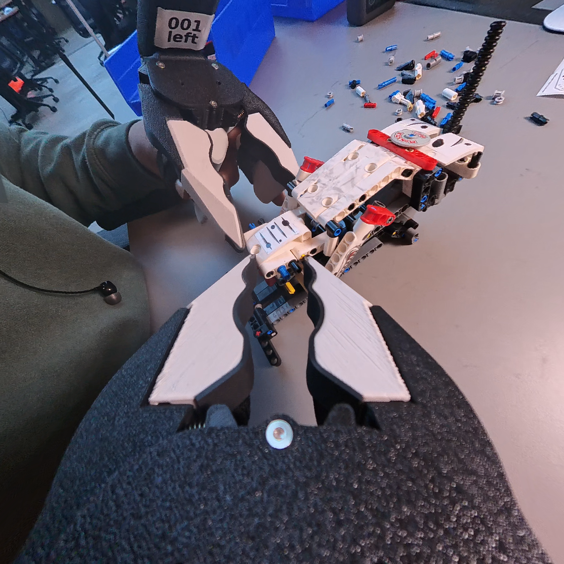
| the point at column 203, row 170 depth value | 6 inches |
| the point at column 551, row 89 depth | 9 inches |
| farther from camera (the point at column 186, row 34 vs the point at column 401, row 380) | The point at column 186, row 34 |
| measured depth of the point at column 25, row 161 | 11 inches |
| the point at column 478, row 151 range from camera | 6 inches |
